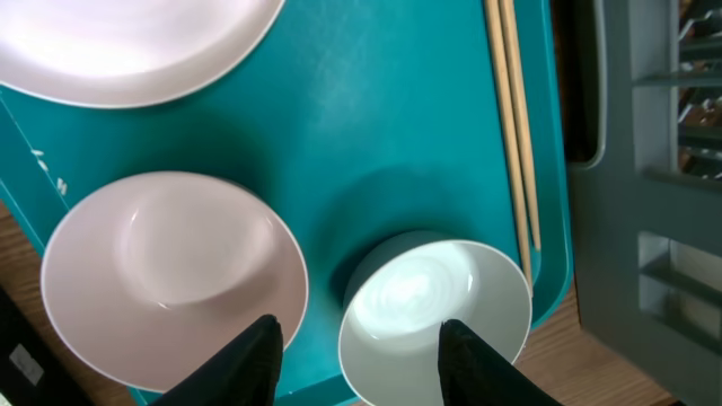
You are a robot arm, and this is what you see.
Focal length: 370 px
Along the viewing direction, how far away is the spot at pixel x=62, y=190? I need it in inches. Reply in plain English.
The estimated depth of the spot at pixel x=62, y=190 from the camera is 7.7 inches.
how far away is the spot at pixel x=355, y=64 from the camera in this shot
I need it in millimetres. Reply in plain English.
Relative to the camera, the spot at pixel x=355, y=64 sits at a depth of 207 millimetres.
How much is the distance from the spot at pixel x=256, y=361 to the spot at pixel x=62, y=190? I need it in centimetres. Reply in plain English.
The distance separating the spot at pixel x=256, y=361 and the spot at pixel x=62, y=190 is roughly 19.1 centimetres.
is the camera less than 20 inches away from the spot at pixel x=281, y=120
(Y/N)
Y.
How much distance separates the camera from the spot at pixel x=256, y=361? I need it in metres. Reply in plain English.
Relative to the camera, the spot at pixel x=256, y=361 sits at a depth of 0.074 metres.
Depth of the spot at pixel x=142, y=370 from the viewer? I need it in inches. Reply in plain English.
The camera is separated from the spot at pixel x=142, y=370 by 7.6 inches.
